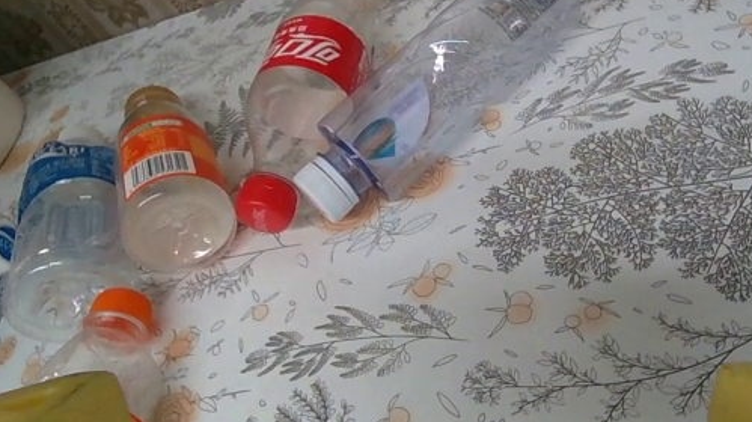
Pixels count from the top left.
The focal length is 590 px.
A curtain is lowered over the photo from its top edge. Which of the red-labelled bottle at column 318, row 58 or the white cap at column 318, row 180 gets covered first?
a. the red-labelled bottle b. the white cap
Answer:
a.
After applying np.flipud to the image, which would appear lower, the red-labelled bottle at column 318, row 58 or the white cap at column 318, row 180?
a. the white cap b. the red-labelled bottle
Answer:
b.
